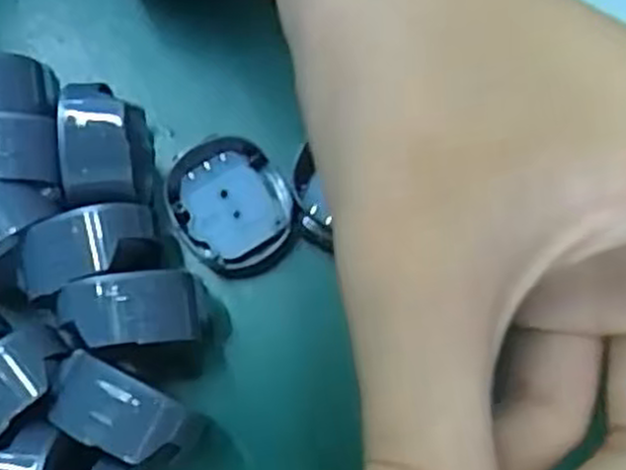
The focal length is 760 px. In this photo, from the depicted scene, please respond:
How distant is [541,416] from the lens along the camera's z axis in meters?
0.120

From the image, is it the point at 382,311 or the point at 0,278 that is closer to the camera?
the point at 382,311

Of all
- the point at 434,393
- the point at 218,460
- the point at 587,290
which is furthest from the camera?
the point at 218,460

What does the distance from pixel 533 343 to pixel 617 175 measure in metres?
0.042

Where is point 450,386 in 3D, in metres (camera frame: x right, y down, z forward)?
(0.016, 0.018, 0.091)

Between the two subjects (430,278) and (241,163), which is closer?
(430,278)

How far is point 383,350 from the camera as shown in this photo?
0.307 ft

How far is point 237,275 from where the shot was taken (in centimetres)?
16.8

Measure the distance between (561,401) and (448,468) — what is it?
0.127 ft

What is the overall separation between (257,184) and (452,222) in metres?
0.079

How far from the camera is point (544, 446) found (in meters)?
0.118

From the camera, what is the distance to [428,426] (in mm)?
91

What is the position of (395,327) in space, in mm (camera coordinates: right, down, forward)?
(10, 11, 93)

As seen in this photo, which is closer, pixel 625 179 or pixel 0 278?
pixel 625 179

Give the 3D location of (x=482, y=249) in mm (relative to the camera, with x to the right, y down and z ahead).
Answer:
(21, 2, 95)

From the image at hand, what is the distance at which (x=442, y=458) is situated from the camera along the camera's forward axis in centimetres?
9.0

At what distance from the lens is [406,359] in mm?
92

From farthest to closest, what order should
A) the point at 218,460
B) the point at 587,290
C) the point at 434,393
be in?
the point at 218,460 > the point at 587,290 > the point at 434,393

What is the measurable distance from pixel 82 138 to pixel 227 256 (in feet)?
0.127

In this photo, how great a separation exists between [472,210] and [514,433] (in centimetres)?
4.2

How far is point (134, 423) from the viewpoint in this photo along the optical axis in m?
0.138

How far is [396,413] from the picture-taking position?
0.093 meters
